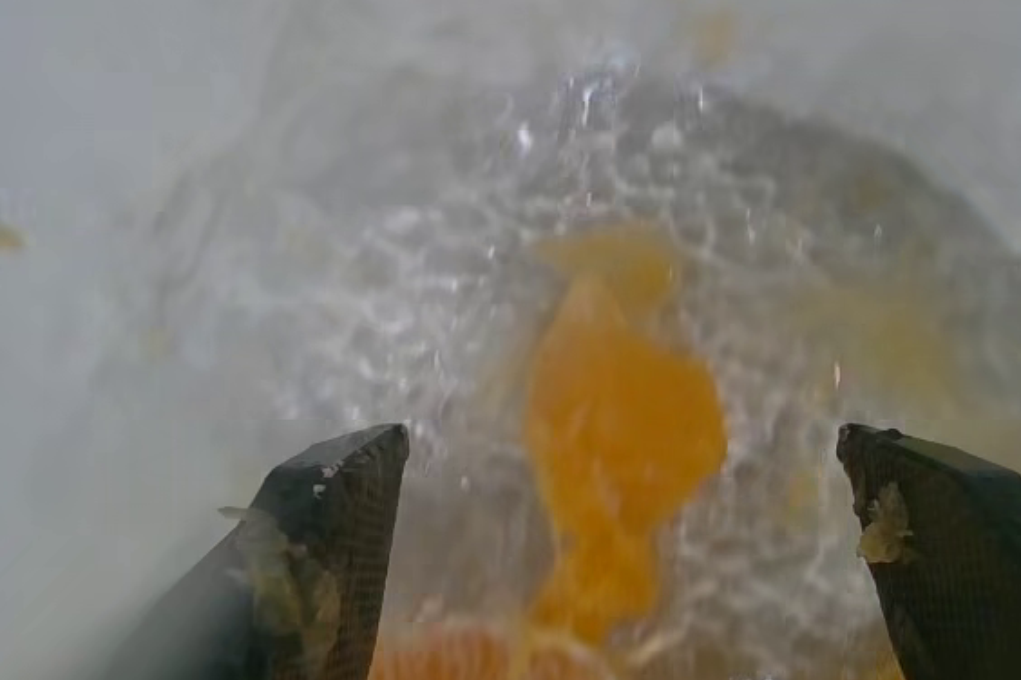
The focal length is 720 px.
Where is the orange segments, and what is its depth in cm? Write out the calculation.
Pixel: (621, 409)
Edge pixels: (525, 428), (682, 504)
Apparent size = √((682 - 525)² + (504 - 428)²) = 174 px
Actual size ≈ 2.8 cm
Distance from the camera = focal length × actual size / apparent size = 720 × 2.8 / 174 = 11.6 cm
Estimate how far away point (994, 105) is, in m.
0.11
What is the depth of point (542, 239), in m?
0.12
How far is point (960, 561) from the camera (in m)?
0.07
